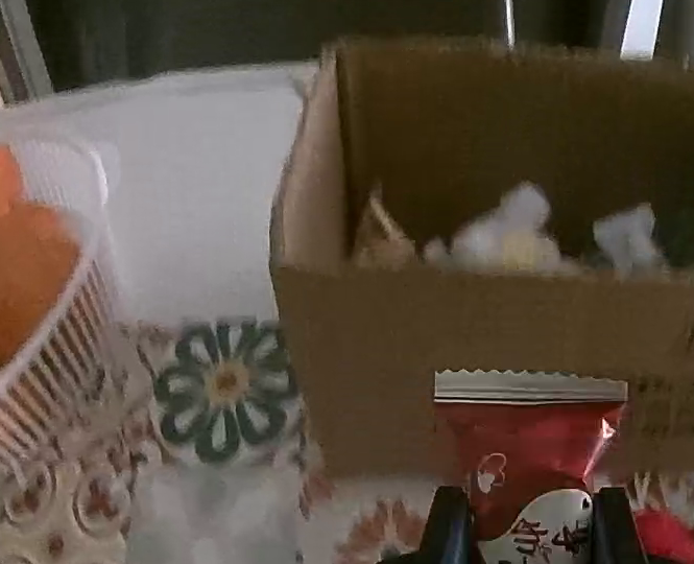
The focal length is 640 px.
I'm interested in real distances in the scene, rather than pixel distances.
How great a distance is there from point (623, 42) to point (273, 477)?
1.381 m

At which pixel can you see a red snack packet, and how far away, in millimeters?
[532,502], 104 millimeters

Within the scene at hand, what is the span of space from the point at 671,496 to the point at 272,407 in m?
0.216

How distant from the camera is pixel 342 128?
1.061 ft

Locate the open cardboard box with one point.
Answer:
(590, 367)

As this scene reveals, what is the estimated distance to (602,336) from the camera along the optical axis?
20.1 centimetres

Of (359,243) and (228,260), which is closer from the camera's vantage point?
(359,243)

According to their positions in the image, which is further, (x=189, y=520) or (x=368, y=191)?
(x=368, y=191)

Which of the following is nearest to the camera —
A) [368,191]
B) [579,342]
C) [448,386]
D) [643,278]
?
[448,386]

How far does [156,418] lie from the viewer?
350 millimetres

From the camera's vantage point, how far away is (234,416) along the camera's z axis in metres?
0.344

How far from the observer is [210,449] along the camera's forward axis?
33.3cm

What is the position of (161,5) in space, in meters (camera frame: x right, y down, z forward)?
(-0.195, -0.265, 0.572)

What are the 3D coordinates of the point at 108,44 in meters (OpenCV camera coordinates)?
(-0.680, -0.634, 1.579)

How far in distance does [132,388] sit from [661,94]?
0.330 metres

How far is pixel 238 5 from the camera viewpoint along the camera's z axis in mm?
567

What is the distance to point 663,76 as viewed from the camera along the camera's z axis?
272mm

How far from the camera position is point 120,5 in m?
1.491

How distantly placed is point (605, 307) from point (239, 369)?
0.751ft
